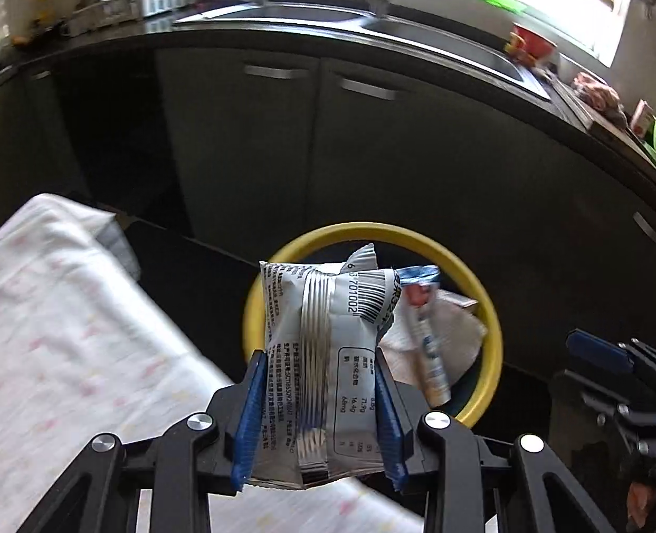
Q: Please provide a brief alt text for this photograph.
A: Gripper holding an empty wrapper over a bin
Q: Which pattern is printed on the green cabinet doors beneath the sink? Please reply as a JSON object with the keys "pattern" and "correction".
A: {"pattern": null, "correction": "The cabinet doors are dark grey rather than green, and they show no printed pattern."}
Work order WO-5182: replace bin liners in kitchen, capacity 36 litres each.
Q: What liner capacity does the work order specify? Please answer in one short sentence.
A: The work order specifies a liner capacity of 36 litres each.
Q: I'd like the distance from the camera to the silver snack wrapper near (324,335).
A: about 103mm
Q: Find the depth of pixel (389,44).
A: about 442mm
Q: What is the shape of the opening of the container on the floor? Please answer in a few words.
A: Round
